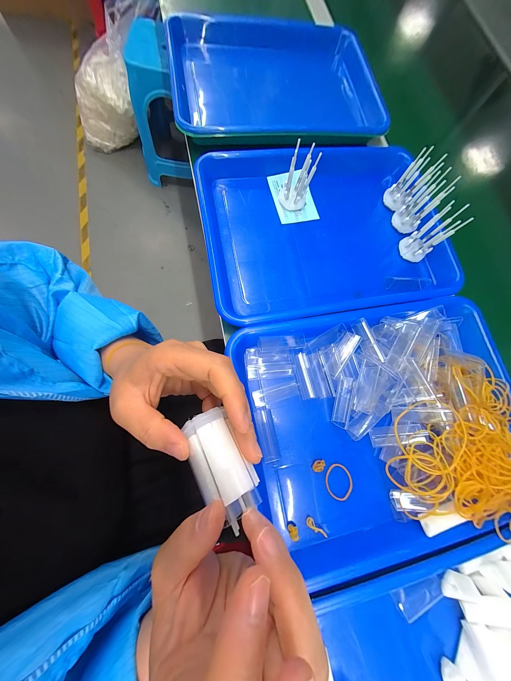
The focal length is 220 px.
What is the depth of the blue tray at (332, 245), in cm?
30.2
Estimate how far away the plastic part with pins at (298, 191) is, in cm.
28.3
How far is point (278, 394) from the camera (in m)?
0.247
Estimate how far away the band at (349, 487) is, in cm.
23.6
